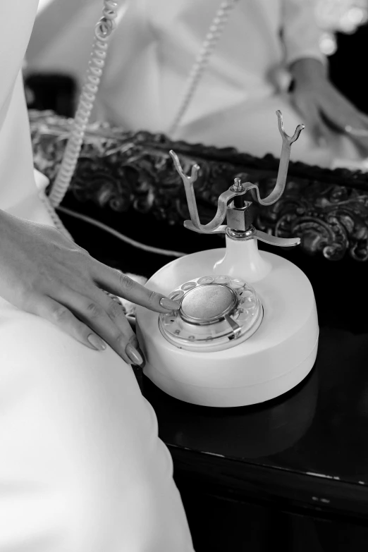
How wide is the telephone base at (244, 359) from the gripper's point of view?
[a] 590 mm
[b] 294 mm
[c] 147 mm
c
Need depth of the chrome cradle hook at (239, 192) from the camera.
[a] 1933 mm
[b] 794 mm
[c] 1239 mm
b
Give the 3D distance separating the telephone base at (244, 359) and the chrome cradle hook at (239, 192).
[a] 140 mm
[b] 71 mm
a
